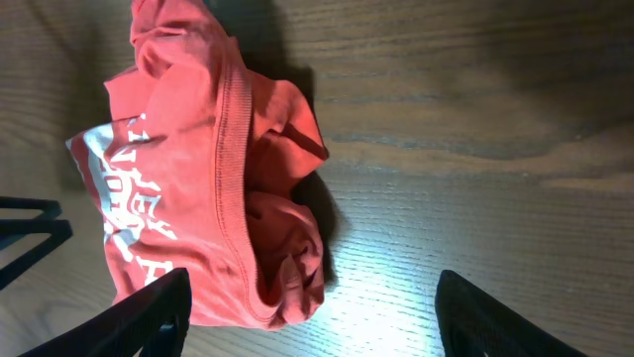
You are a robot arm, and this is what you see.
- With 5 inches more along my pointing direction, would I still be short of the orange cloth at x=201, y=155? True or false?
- false
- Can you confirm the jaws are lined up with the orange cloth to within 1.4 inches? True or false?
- false
